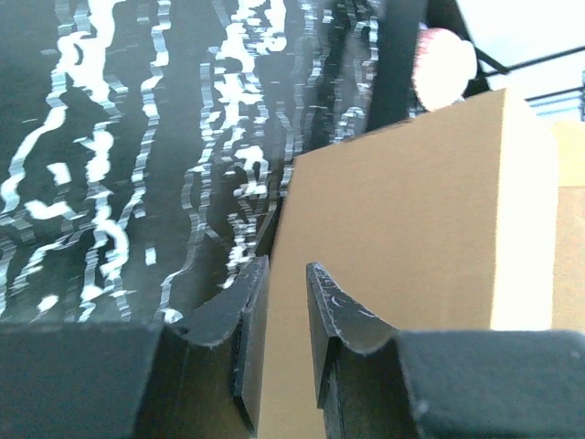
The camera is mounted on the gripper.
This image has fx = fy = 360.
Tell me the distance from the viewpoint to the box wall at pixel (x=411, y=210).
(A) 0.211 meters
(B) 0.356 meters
A
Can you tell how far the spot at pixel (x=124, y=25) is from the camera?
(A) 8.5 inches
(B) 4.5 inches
A
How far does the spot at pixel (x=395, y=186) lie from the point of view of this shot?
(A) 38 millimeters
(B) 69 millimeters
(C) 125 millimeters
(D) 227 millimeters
D
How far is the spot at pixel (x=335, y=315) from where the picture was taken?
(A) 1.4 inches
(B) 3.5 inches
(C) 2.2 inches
B
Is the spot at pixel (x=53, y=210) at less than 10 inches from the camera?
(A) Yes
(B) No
A
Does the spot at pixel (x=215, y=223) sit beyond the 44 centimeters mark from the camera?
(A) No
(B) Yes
A
